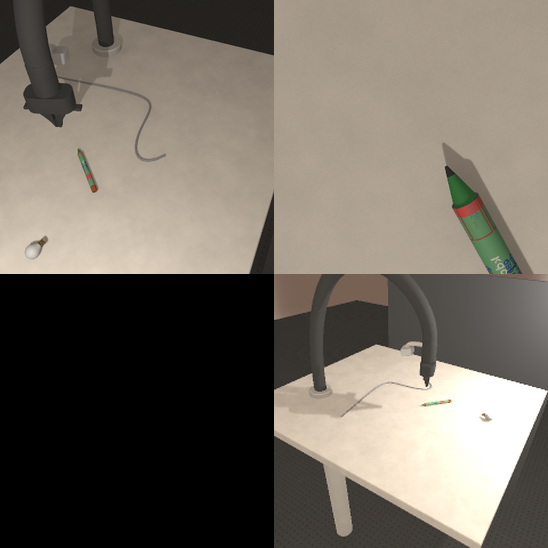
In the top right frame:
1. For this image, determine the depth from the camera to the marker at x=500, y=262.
0.213 metres.
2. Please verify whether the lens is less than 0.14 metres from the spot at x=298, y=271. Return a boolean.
False
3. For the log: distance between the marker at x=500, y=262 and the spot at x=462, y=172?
0.039 metres.
